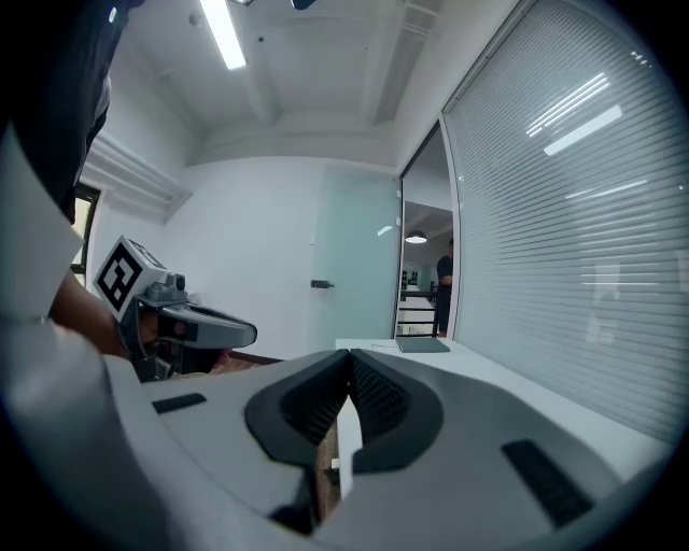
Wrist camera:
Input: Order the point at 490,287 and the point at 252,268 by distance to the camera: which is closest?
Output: The point at 490,287.
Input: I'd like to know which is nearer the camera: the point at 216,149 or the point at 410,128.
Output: The point at 410,128.
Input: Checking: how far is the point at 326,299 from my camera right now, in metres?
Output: Around 1.58 metres.
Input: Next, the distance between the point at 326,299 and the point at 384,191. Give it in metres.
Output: Around 1.33 metres.
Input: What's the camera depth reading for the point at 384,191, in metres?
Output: Around 1.67 metres.
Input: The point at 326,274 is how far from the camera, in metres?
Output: Around 1.59 metres.
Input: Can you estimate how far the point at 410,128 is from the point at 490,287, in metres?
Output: Around 1.68 metres.
